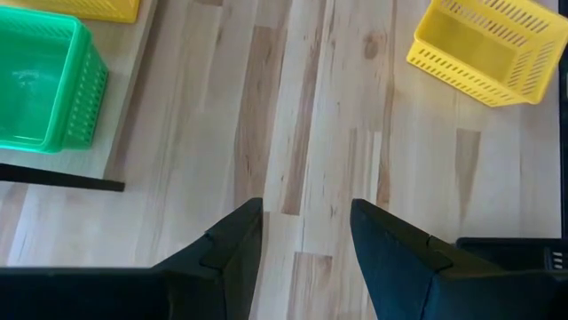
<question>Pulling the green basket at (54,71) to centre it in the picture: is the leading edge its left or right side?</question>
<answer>Right</answer>
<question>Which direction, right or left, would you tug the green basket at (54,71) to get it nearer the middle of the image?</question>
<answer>Right</answer>
